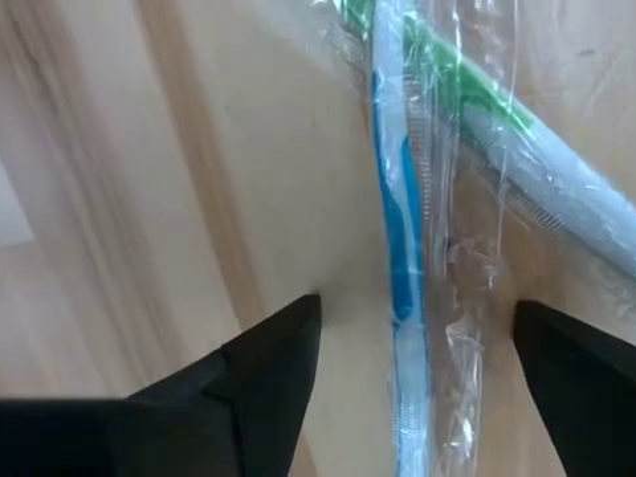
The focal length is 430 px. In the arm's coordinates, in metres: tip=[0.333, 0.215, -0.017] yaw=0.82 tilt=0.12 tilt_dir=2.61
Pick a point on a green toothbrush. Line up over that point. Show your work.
Green toothbrush: pixel (553, 186)
Spot straight below the gripper: (421, 312)
Offset right in the picture ≈ 0.027 m
Offset up in the picture ≈ 0.033 m
Picture right, in the arm's axes = (cos(yaw), sin(yaw)) = (cos(0.82), sin(0.82)) = (0.682, 0.731)
Picture up, in the arm's axes = (-sin(yaw), cos(yaw)) = (-0.731, 0.682)
Move = offset right * picture right + offset up * picture up = 0.027 * (0.682, 0.731) + 0.033 * (-0.731, 0.682) = (-0.006, 0.042) m
New position = tip + move = (0.333, 0.215) + (-0.006, 0.042) = (0.327, 0.257) m
Length of the move = sqrt((-0.006)^2 + 0.042^2) = 0.042 m
Already lined up (within 0.02 m)? 0.042 >= 0.02, so no
